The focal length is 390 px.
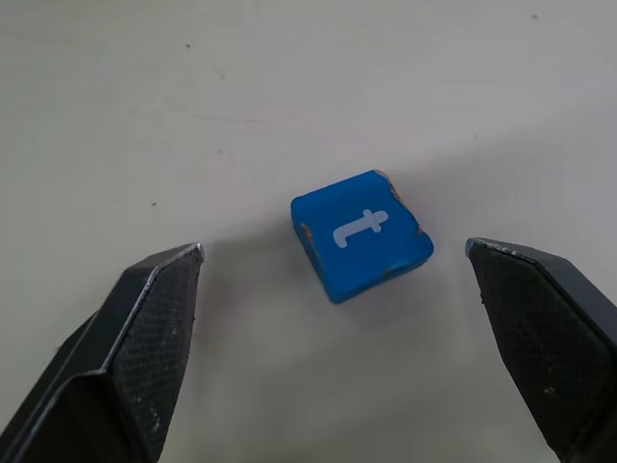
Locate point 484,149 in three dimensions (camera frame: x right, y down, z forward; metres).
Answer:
(0.060, -0.028, 0.132)

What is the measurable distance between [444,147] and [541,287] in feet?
0.236

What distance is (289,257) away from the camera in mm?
114

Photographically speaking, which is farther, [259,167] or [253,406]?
[259,167]

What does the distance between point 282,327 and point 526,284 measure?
0.059 meters

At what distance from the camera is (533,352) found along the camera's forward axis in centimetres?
7.4

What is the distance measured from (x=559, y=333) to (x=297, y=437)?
5.9cm

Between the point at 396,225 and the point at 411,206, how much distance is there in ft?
0.067

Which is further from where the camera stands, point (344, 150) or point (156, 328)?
point (344, 150)

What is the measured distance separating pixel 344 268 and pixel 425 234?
2.4 centimetres

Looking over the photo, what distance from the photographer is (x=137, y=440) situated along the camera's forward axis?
6.2 centimetres

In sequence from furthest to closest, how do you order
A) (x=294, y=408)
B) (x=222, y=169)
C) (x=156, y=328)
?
(x=222, y=169), (x=294, y=408), (x=156, y=328)

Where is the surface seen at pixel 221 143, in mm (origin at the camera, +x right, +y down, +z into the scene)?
(-29, -30, 130)

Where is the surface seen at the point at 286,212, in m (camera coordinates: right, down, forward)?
(-0.007, -0.006, 0.120)

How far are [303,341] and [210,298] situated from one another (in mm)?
28

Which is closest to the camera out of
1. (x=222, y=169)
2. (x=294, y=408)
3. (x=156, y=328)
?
(x=156, y=328)

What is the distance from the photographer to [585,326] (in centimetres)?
6.2

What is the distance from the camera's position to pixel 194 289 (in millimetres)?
92

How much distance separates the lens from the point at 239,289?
0.108m

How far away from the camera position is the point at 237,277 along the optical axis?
10.9cm

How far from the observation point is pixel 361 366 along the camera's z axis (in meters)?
0.099

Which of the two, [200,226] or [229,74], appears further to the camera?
[229,74]

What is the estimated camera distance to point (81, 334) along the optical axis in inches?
2.45
